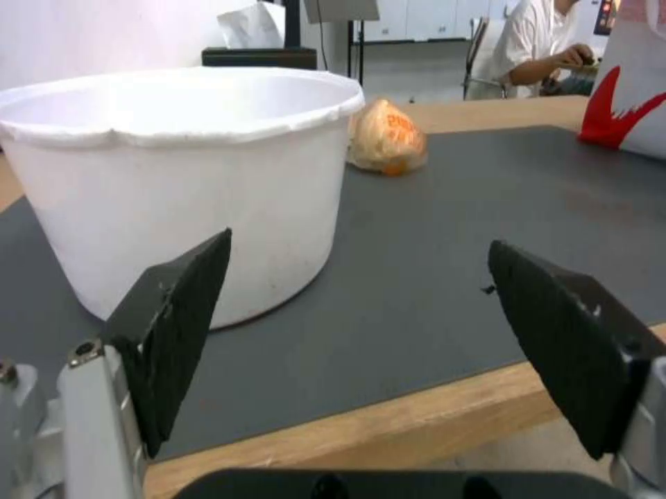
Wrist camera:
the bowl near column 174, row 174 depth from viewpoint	150 millimeters
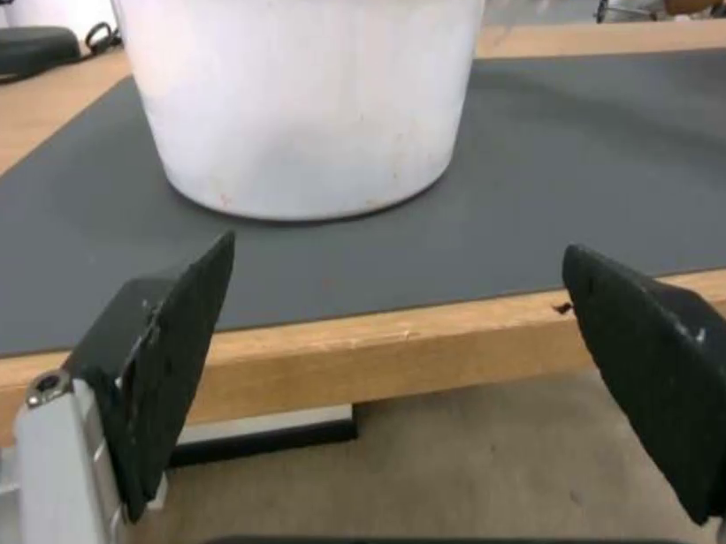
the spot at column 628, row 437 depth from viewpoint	1145 millimeters
